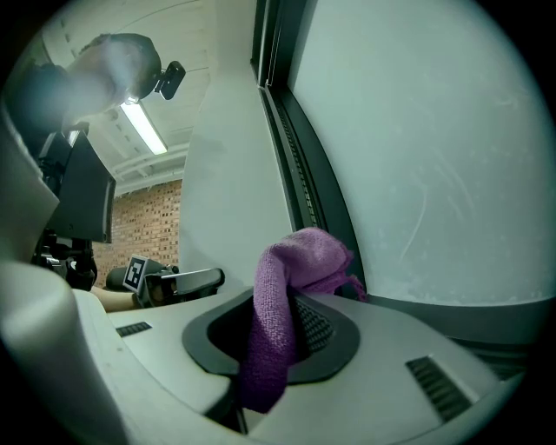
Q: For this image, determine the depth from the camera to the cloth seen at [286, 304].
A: Roughly 0.081 metres.
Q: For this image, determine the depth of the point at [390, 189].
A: Roughly 0.148 metres.
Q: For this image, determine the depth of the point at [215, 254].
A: Roughly 0.294 metres.
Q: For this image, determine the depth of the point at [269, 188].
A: Roughly 0.352 metres.
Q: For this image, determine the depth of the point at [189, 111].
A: Roughly 1.465 metres.
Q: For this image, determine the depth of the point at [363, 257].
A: Roughly 0.217 metres.
